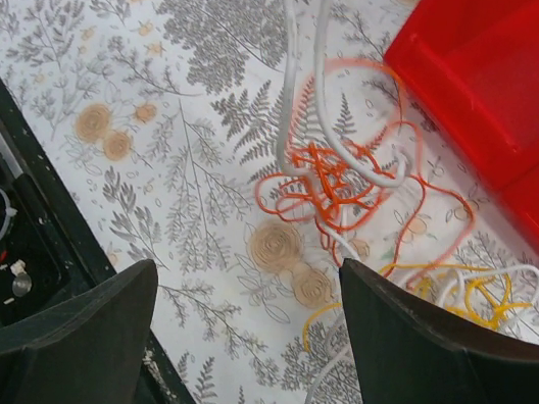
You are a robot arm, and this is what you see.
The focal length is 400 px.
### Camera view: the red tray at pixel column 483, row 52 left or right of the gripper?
Right.

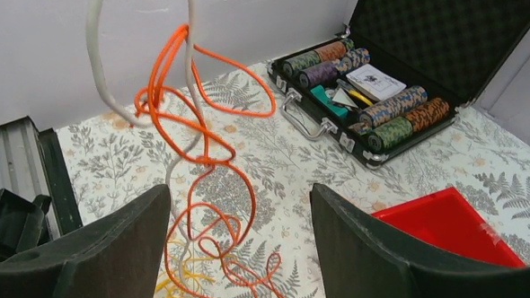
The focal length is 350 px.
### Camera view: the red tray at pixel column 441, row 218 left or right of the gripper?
Right.

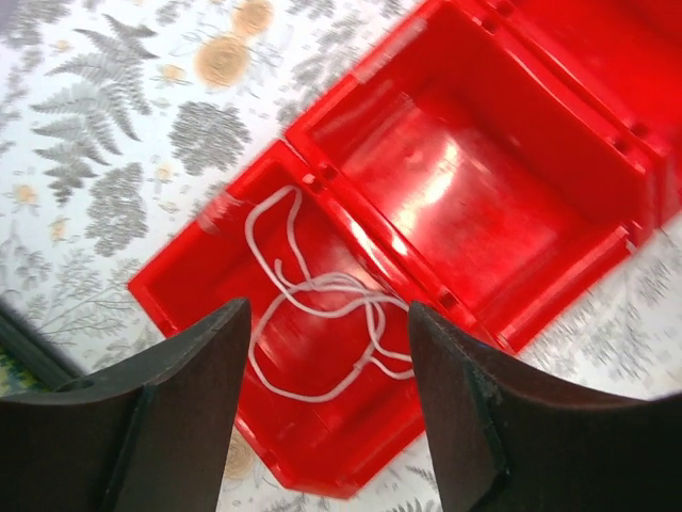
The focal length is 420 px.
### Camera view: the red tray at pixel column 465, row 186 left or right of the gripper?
Right.

